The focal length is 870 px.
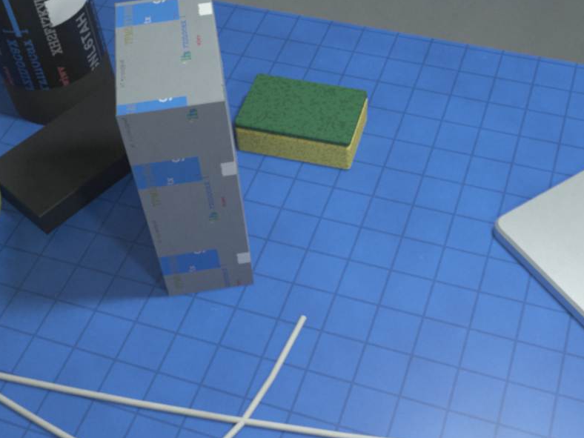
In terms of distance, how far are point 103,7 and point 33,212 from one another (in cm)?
26.5

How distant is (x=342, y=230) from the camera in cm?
62.5

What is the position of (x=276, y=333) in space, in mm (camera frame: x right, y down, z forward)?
(-10, 76, 573)

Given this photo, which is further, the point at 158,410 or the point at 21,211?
the point at 21,211

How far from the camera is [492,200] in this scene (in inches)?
24.97

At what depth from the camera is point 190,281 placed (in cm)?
58.6

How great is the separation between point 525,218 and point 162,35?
281mm

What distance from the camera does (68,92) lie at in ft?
2.254

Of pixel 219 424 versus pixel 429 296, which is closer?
pixel 219 424

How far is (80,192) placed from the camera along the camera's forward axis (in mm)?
640

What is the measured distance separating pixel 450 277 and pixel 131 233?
0.760 ft

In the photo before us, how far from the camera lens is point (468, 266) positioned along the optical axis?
0.598 m

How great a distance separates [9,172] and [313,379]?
11.12 inches

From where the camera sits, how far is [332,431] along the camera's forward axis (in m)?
0.523

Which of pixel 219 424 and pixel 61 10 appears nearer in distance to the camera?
pixel 219 424

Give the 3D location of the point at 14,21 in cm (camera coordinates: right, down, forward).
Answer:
(-20.1, -14.3, 62.8)

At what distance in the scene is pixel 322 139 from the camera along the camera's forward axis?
642mm
